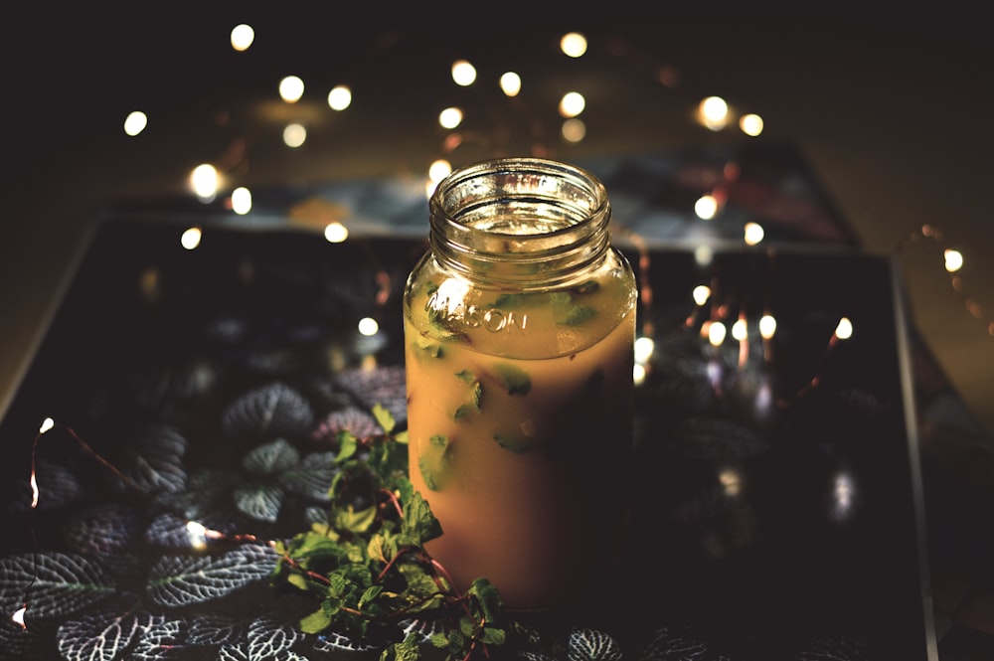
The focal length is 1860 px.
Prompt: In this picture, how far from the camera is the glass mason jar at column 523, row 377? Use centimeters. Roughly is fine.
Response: about 68 cm

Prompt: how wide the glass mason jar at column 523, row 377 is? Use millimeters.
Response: about 83 mm

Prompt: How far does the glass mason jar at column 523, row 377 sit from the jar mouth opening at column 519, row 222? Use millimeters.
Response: about 77 mm

